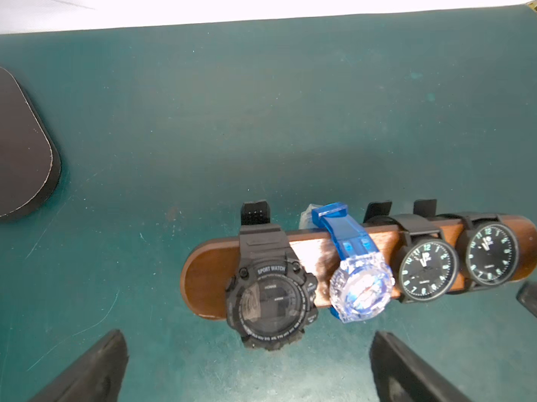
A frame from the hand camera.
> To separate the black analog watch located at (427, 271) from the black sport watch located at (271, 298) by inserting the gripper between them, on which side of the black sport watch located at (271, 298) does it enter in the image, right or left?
Right.
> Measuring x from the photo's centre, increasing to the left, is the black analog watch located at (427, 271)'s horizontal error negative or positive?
Negative.
